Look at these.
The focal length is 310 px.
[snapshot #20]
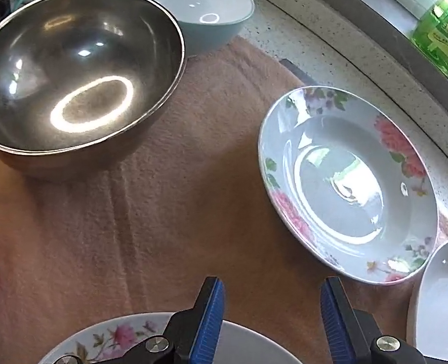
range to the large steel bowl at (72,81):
19.1 centimetres.
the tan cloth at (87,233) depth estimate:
18.8 centimetres.
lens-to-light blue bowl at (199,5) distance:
26.3 centimetres.
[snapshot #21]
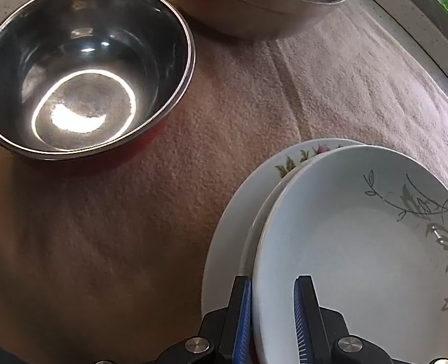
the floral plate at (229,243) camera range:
14.2 centimetres.
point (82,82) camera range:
16.3 centimetres.
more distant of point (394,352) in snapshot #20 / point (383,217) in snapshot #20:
Point (383,217) in snapshot #20.
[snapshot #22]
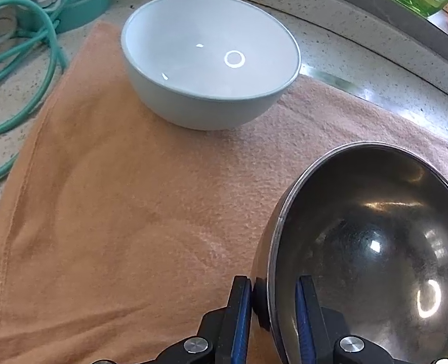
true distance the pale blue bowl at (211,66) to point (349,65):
22.7 centimetres.
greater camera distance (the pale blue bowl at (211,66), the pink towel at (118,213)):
The pale blue bowl.
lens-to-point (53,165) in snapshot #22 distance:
17.1 centimetres.
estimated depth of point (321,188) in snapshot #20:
24.4 centimetres.
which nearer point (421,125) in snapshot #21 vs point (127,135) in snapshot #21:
Point (127,135) in snapshot #21.
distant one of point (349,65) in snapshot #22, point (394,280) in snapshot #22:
Point (349,65) in snapshot #22.
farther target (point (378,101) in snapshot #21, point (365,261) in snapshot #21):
Point (378,101) in snapshot #21.
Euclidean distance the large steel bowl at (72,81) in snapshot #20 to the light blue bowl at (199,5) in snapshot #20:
14.4 centimetres.
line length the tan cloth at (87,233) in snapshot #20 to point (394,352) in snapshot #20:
18.3 centimetres.
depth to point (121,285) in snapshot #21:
14.9 centimetres.
